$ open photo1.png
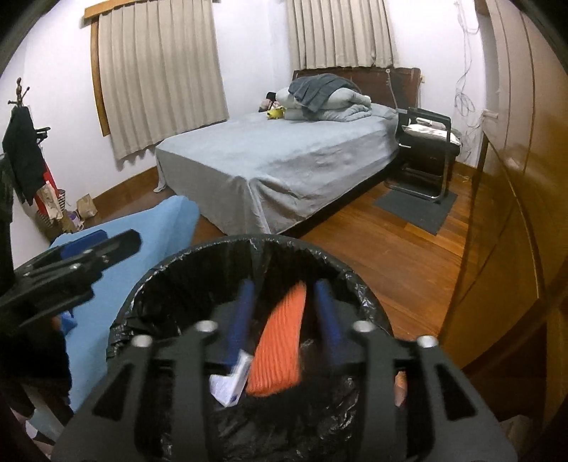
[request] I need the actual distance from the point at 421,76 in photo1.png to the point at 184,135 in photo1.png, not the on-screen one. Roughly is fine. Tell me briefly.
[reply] ~2.5 metres
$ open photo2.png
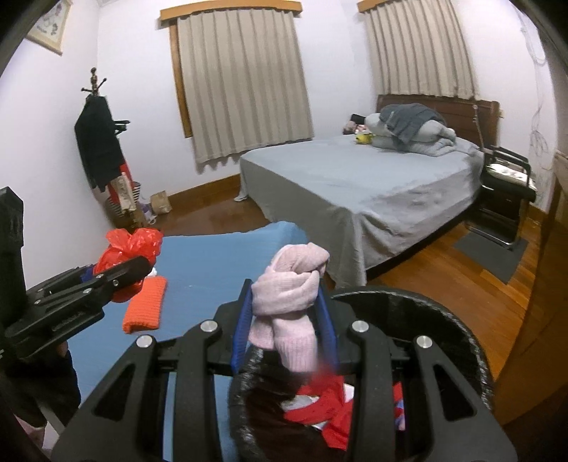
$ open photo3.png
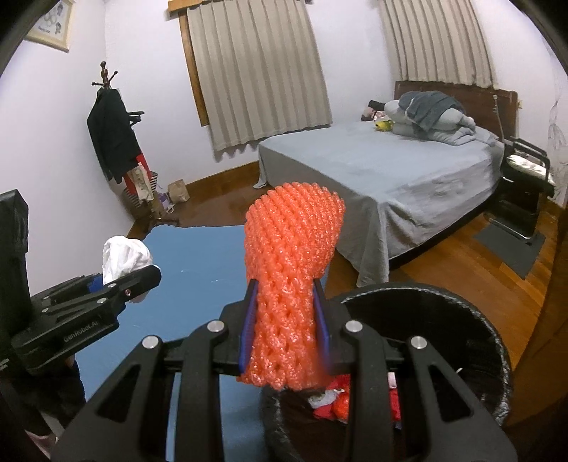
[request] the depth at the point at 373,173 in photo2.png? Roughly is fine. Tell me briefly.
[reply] 1.0 metres, roughly.
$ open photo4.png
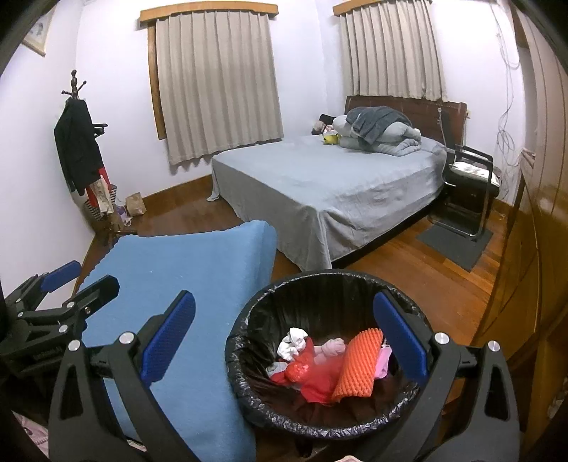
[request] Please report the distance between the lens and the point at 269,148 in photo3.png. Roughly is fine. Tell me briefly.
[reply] Estimated at 1.8 metres.
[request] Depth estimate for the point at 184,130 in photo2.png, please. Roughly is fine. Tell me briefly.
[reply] Close to 2.1 metres.
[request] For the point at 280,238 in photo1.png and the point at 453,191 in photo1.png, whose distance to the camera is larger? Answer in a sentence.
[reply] The point at 453,191 in photo1.png is further.
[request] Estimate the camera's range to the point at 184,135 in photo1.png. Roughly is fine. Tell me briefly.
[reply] Approximately 1.8 metres.
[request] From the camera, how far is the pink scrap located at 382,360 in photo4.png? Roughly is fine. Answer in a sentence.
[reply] It's about 0.3 metres away.
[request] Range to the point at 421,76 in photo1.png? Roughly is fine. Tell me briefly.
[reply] About 1.4 metres from the camera.
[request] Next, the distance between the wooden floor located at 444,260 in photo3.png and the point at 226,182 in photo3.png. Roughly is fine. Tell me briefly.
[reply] About 2.4 metres apart.
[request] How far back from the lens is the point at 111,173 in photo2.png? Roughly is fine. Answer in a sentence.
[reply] Its depth is about 1.2 metres.
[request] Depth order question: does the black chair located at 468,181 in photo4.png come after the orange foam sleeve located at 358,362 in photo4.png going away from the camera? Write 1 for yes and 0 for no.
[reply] 1
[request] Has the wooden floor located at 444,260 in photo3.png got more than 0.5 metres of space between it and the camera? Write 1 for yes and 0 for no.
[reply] 1
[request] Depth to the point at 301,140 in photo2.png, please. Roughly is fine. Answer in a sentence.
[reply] Its depth is about 2.8 metres.
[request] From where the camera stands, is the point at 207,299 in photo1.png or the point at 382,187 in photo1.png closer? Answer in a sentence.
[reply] Pretty sure it's the point at 207,299 in photo1.png.
